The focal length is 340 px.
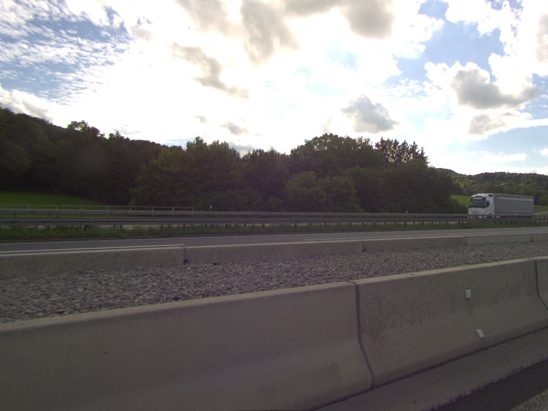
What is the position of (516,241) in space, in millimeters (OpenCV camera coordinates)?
(6393, 914, 8913)

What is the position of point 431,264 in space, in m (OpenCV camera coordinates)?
(2.43, 0.88, 5.20)

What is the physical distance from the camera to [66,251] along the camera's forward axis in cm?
403

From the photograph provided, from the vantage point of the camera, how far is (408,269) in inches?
188

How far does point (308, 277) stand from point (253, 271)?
2.45 ft

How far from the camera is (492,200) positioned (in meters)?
50.0

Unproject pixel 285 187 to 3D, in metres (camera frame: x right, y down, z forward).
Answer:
(1.53, -2.28, 45.44)

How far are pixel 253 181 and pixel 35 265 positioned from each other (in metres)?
40.6

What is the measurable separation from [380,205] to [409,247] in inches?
2288

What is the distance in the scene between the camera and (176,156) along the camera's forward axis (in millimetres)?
40589

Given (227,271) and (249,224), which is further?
(249,224)

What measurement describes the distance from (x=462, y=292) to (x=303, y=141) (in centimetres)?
7740

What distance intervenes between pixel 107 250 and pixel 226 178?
3725 cm

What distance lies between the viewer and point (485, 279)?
166 inches

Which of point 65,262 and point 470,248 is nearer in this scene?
point 65,262

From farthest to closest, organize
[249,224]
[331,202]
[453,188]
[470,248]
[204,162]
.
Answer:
1. [453,188]
2. [331,202]
3. [204,162]
4. [249,224]
5. [470,248]

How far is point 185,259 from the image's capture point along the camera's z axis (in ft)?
15.6

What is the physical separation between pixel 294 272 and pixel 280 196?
40167 millimetres

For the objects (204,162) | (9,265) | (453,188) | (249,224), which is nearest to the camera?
(9,265)

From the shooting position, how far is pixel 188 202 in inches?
1580

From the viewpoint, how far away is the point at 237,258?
514cm

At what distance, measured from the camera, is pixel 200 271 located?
4219 millimetres

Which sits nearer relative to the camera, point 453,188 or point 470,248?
point 470,248
